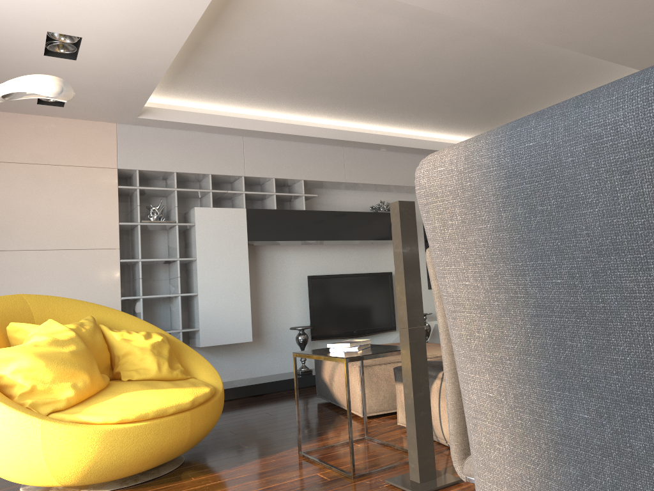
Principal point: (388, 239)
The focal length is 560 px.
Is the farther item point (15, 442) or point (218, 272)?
point (218, 272)

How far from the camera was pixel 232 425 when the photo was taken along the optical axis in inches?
158

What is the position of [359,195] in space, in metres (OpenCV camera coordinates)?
(-0.35, -0.53, 6.68)

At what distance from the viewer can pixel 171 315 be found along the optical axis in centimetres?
526

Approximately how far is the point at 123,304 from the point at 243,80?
2292mm

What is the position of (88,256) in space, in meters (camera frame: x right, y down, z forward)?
(-2.49, 0.14, 4.66)

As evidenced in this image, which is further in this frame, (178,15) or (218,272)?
(218,272)

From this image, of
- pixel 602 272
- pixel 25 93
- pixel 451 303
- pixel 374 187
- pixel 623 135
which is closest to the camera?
pixel 623 135

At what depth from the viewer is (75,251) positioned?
4.61 metres

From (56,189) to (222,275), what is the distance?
1.53 meters

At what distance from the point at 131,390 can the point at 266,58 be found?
8.43ft

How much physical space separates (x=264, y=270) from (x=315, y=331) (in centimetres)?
85

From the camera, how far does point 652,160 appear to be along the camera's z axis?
1.03ft

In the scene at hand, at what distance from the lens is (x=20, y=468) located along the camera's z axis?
7.93ft

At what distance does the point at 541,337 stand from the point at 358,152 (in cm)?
599

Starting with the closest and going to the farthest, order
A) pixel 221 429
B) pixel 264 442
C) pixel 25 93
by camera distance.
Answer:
pixel 25 93, pixel 264 442, pixel 221 429

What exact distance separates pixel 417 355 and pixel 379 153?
13.8 ft

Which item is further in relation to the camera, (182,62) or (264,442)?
(182,62)

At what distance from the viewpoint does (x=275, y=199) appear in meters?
5.66

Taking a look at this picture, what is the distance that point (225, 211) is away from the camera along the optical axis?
17.6ft

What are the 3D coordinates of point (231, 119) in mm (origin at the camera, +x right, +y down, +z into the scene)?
(-1475, -1131, 5272)

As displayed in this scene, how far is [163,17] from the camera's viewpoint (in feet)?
10.5

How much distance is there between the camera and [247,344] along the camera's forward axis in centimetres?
570
